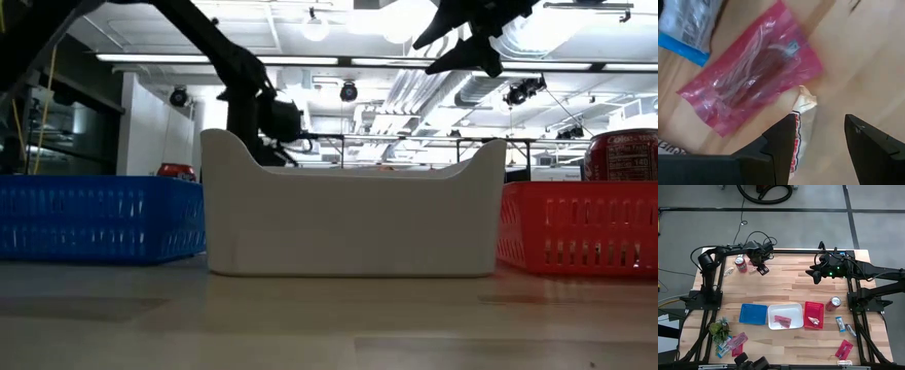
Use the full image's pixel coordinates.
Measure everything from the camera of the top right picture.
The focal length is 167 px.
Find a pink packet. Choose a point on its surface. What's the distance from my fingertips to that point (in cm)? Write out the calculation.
Where the fingertips would meet: pixel (822, 123), depth ≈ 11.0 cm
Pink packet: pixel (752, 77), depth ≈ 12.5 cm
Forward = object depth - fingertip depth = 12.5 - 11.0 = 1.5 cm
Right of the fingertips ≈ -5.1 cm
Down from the fingertips ≈ -3.2 cm
Distance = √(forward² + right² + down²) = √(1.5² + (-5.1)² + (-3.2)²) = 6.2 cm
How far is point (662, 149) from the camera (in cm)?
15.5
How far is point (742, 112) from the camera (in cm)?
13.8
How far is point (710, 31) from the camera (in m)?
0.116
